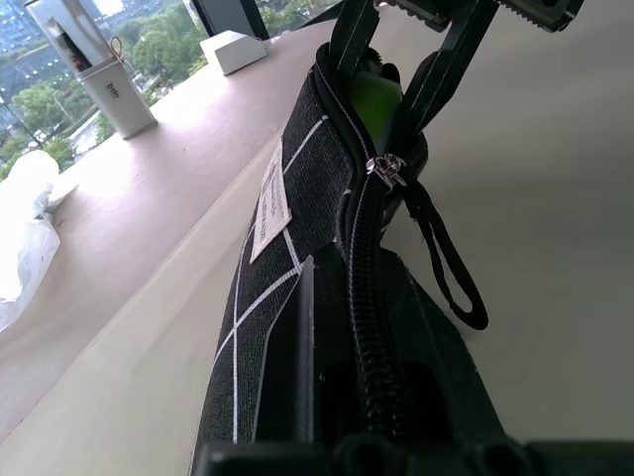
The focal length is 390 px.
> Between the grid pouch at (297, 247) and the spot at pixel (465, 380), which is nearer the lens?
Closer: the spot at pixel (465, 380)
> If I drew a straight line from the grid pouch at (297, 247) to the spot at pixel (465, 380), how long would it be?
Best guess: 6.2 cm.
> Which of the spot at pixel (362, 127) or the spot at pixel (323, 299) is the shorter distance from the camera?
The spot at pixel (323, 299) is nearer.
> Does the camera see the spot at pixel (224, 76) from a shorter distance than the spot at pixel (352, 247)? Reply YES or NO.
NO
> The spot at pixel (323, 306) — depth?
Around 6.8 cm.
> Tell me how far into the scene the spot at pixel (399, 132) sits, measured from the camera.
I'd estimate 12.7 cm.
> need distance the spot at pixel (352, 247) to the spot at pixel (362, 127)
Estimated: 4.8 cm.
